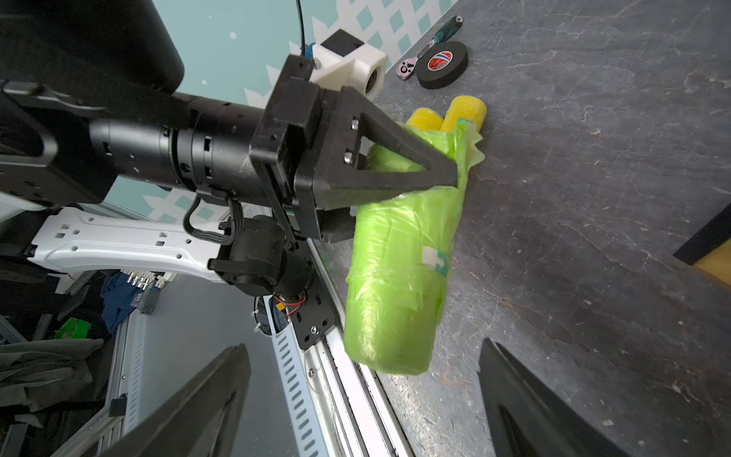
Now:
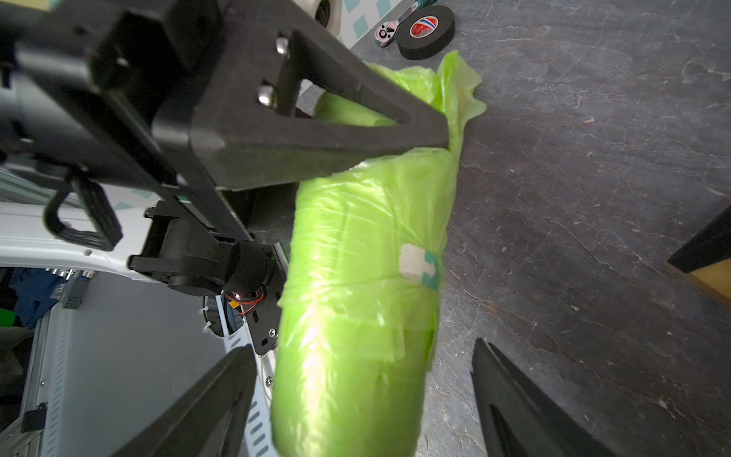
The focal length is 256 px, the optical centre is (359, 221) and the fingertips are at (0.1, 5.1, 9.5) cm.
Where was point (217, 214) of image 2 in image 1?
[307, 222]
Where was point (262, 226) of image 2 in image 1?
[330, 230]
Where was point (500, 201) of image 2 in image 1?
[514, 208]
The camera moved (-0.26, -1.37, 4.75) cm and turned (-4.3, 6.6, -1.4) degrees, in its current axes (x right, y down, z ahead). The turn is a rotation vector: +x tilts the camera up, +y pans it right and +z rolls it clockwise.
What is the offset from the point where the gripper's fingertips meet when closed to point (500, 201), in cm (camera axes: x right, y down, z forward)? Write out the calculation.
Match in image 1: (514, 208)
Lens distortion: small
Corrected for the turn = (514, 208) rotated by (4.3, -6.6, 1.4) degrees = (477, 193)
Shift in x = 477 - 500 = -23 px
Pixels from centre = 477 - 359 = 118 px
Depth = (focal length × move right - pixels from centre × move ahead) / shift = (256 × (-0.26) - 118 × 4.75) / (-23) = (-66.56 - 560.5) / (-23) = -627.06 / (-23) = 27.3 cm
Right of the camera = (x - centre x) × depth / focal length = (500 - 359) × 27.3 / 256 = 15.0 cm
Down from the camera = (y - centre y) × depth / focal length = (201 - 221) × 27.3 / 256 = -2.1 cm
From the fingertips = (right, down, depth) - fingertips = (15.0, -2.1, 27.3) - (0.1, 5.1, 9.5) = (14.9, -7.2, 17.8) cm
Would the fingertips close on that exact spot? no
